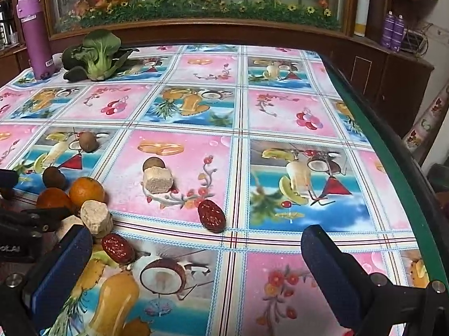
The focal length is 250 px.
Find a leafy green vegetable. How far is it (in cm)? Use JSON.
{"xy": [97, 55], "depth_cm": 43.2}
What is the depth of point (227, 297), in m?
0.149
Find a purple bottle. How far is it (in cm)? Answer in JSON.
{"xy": [36, 38], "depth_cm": 46.8}
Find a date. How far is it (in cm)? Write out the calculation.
Position in the image: (212, 215)
Opposite edges: (199, 219), (224, 213)
Size in the image = sqrt((224 - 199)^2 + (219 - 213)^2) = 26 px
True size: about 2.0 cm
Distance from the camera = focal length * true size / size in the image = 250 * 2.0 / 26 = 19.2 cm
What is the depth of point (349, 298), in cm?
6.0
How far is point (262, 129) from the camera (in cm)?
31.1
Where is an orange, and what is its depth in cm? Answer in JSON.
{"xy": [52, 198], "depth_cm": 18.5}
